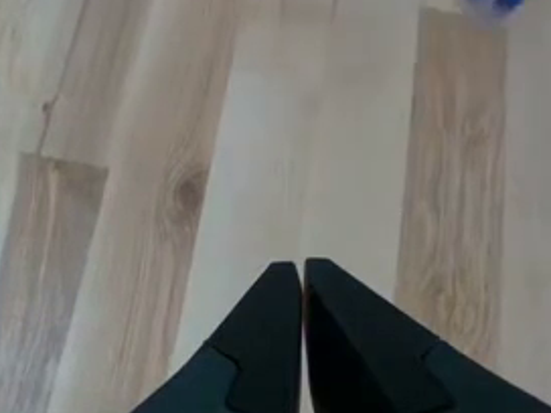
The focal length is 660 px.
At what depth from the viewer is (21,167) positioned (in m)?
0.280

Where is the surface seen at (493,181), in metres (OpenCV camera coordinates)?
(0.099, -0.012, 0.304)

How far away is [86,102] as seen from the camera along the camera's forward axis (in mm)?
293

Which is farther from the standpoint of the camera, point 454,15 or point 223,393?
point 454,15

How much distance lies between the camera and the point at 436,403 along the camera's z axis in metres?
0.063

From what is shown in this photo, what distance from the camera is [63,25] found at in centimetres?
30.4

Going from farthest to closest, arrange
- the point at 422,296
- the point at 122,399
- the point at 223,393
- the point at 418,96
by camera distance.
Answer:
the point at 418,96
the point at 422,296
the point at 122,399
the point at 223,393

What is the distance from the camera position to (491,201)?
0.987ft

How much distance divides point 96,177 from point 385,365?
9.16 inches

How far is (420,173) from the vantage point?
301mm

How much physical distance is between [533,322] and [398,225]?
6.9 cm

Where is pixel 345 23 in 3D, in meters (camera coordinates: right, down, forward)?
(0.034, -0.090, 0.322)

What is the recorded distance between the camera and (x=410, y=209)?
0.295 m

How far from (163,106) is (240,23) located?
0.058 metres

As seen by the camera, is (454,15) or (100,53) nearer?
(100,53)

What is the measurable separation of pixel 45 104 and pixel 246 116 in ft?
0.300

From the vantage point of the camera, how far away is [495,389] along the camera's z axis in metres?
0.066

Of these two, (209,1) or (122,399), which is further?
(209,1)

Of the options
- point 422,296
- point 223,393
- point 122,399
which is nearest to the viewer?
point 223,393

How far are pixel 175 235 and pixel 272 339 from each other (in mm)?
207

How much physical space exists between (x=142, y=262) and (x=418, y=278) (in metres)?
0.117

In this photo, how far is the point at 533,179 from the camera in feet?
1.007

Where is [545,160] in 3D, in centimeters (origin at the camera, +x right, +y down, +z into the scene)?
(12.5, -2.1, 31.1)
